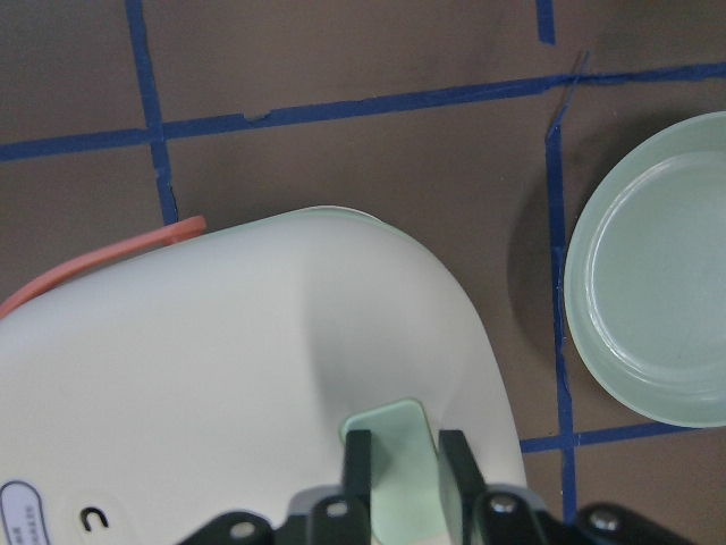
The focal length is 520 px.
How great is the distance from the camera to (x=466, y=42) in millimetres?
317

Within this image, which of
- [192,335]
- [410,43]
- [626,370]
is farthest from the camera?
[626,370]

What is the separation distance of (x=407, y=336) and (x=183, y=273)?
0.073 m

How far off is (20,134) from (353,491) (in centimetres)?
31.6

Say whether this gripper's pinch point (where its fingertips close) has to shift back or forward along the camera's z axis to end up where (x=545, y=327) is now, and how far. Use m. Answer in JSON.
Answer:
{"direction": "forward", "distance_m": 0.191}

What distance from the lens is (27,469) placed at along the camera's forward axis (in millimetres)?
168

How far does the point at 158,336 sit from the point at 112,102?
0.216m

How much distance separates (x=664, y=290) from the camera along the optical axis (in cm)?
34.0

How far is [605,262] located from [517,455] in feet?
0.625

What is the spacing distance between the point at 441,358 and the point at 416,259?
0.033 meters

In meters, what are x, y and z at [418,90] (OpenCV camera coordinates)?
(0.029, -0.109, 0.321)

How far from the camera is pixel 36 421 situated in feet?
0.545

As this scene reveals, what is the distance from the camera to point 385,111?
323mm

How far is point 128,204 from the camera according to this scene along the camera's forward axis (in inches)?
12.92

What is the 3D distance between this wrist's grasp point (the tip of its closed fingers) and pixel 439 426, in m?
0.017

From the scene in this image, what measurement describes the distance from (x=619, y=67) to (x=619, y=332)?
16.7 centimetres

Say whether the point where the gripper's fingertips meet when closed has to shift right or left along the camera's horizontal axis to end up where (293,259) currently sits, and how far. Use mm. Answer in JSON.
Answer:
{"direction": "left", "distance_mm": 35}

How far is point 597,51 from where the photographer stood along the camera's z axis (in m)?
0.321

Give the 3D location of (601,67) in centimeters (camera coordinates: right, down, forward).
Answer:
(14.3, -12.4, 32.3)

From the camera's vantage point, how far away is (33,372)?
0.164 metres

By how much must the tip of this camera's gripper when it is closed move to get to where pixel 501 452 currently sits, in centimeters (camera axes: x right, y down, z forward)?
(3.4, 0.2, 1.7)

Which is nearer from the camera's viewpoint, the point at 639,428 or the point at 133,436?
the point at 133,436

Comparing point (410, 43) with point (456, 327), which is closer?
point (456, 327)

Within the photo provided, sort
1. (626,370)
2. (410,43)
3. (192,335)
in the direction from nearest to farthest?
(192,335)
(410,43)
(626,370)

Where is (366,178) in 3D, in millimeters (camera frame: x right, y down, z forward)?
(-2, -57, 330)

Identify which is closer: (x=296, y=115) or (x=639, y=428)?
(x=296, y=115)

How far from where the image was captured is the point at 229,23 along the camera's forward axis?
311 millimetres
